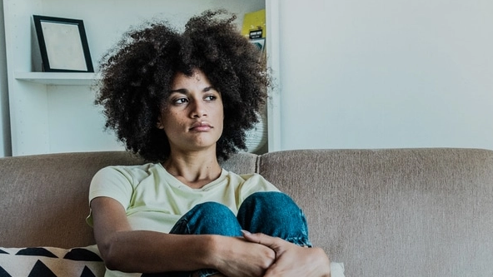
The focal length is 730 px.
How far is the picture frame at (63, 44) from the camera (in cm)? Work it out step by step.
Edge pixels: (34, 69), (94, 69)
Real span ≈ 19.3 cm
Apparent span = 94 − 34 = 60 px
Depth = focal length × real span ÷ apparent span = 730 × 19.3 ÷ 60 = 234.8 cm
